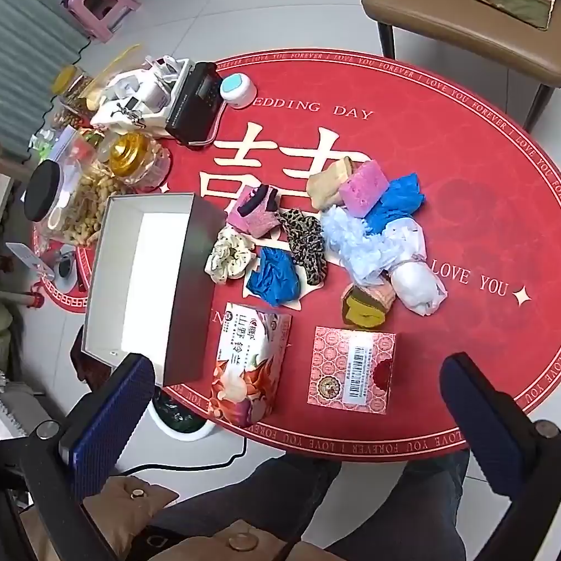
Suppose the left side of the image were blacked out. Would the grey box at (152, 290) be hidden? Format: JSON
=> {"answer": "yes"}
Moving the grey box at (152, 290) away from the photo's centre by pulling: which side is the puller on, left or right? Format: JSON
=> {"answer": "left"}
